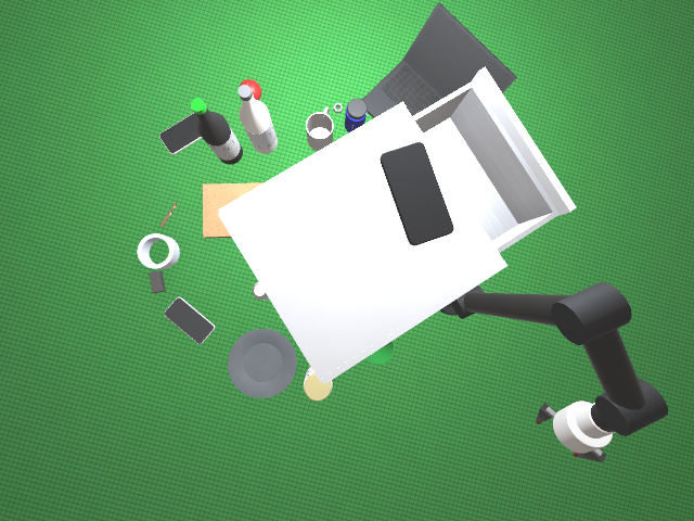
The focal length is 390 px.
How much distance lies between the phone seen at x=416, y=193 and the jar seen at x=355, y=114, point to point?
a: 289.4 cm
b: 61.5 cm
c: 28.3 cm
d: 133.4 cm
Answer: b
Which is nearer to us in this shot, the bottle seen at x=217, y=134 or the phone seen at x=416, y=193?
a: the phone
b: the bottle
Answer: a
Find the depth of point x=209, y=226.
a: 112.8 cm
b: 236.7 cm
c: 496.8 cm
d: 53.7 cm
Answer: a
